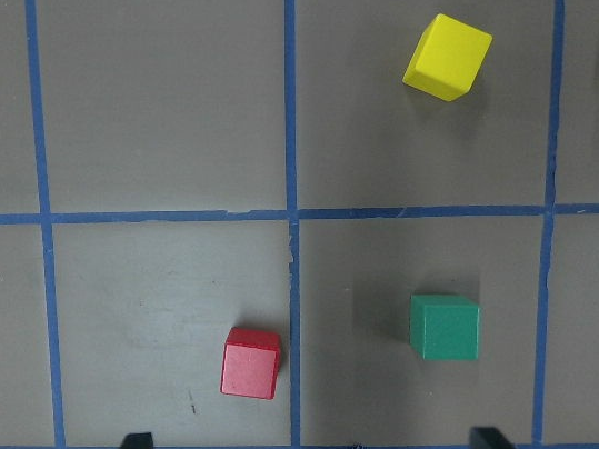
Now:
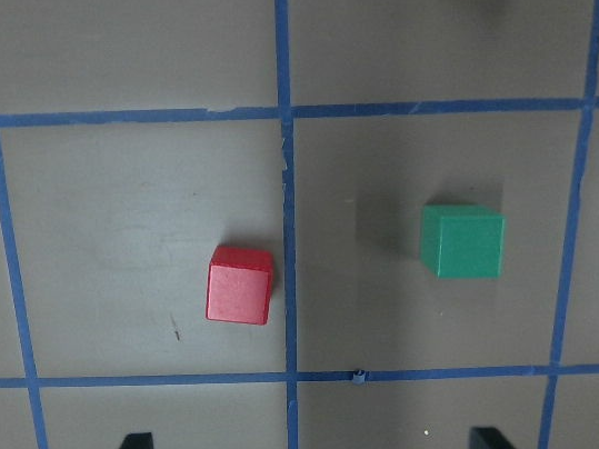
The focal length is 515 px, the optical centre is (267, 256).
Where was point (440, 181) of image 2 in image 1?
[425, 274]
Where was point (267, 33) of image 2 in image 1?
[277, 153]
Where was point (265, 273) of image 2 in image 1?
[273, 352]
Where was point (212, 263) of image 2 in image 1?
[227, 343]
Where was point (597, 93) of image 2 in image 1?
[556, 202]
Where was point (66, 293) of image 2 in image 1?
[96, 368]
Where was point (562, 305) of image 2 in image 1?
[541, 386]
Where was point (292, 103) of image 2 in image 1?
[298, 207]
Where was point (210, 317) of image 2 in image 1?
[224, 391]
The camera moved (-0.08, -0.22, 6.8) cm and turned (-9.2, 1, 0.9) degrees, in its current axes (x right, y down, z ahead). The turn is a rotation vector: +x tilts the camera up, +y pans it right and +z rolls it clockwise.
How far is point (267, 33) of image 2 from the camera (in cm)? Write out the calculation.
In image 1: (277, 153)
Lens distortion: small
Without the rotation = (277, 153) rotated by (9.2, -1, -0.9) degrees = (266, 63)
Parallax in y = 63 - 33 = 30 px
Pixels from centre = 63 - 256 = -193 px
Depth = (focal length * move down - pixels from centre * move ahead) / parallax = (515 * (-0.22) - (-193) * 6.8) / 30 = (-113.3 - (-1312.4)) / 30 = 1199.1 / 30 = 40.0 cm
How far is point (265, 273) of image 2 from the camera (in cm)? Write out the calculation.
In image 1: (273, 352)
Lens distortion: small
Without the rotation = (273, 352) rotated by (9.2, -1, -0.9) degrees = (265, 268)
Parallax in y = 268 - 273 = -5 px, too small to triangulate
Depth by eye ~ 39.8 cm
